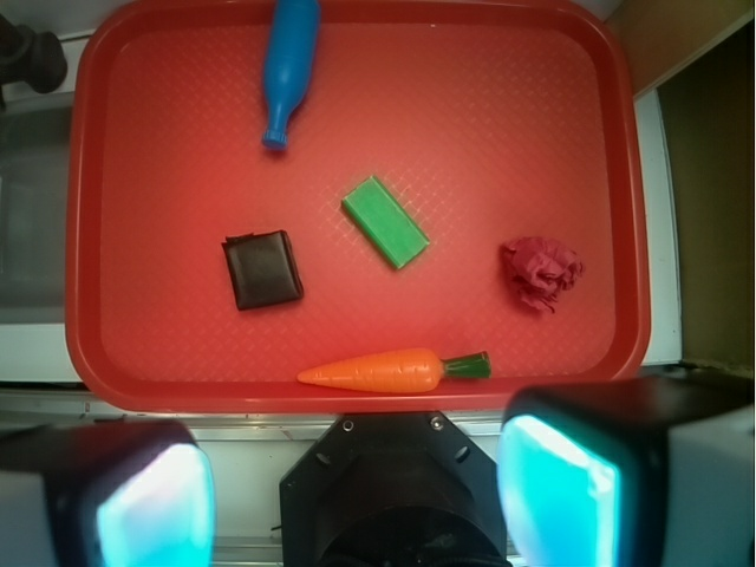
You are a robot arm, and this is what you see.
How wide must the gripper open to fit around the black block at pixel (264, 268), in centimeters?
around 4.4 centimeters

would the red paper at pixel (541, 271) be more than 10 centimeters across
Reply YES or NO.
NO

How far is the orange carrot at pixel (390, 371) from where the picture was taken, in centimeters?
around 25.5 centimeters

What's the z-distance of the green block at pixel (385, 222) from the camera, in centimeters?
around 25.9 centimeters

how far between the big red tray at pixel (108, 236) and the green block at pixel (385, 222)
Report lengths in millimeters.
around 198 millimeters

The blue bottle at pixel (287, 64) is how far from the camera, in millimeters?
around 254 millimeters

